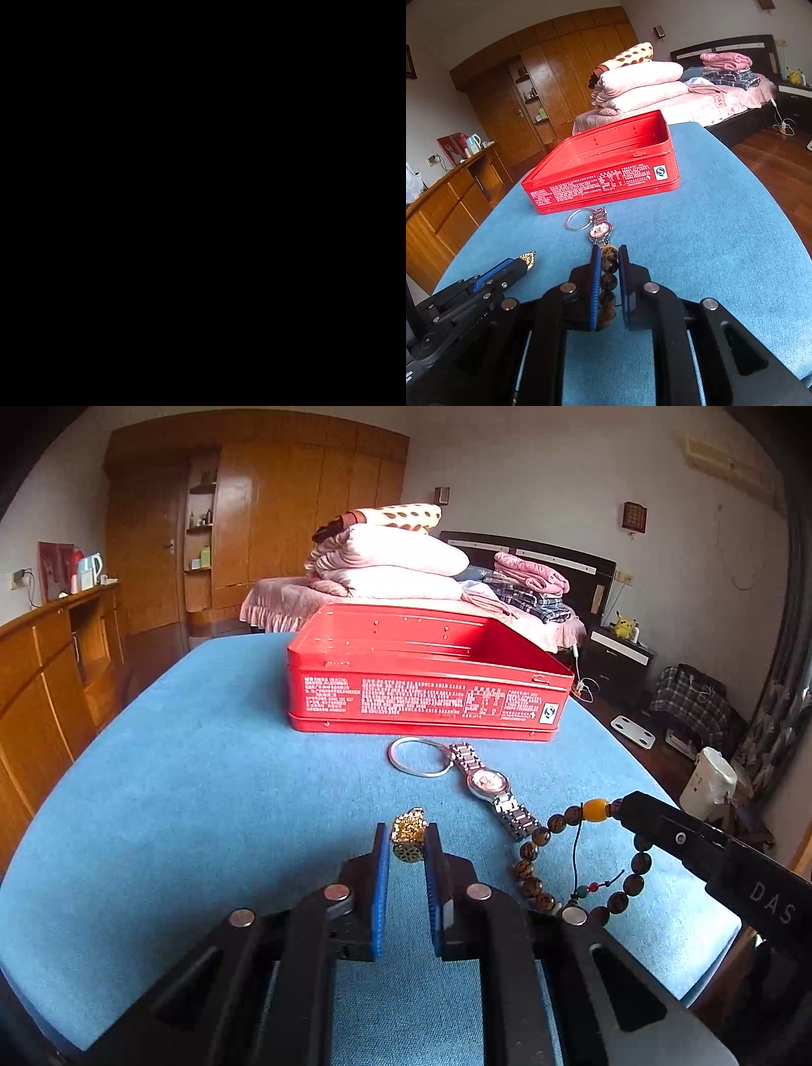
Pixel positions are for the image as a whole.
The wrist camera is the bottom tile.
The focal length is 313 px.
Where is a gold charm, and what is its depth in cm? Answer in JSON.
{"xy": [409, 835], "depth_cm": 12.8}
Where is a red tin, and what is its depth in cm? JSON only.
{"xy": [427, 681], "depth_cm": 23.4}
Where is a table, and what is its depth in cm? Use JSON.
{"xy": [178, 762], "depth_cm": 19.8}
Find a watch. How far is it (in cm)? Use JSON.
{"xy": [490, 785], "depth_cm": 20.6}
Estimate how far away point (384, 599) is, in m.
1.161
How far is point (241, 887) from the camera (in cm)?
13.2
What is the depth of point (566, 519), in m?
1.847
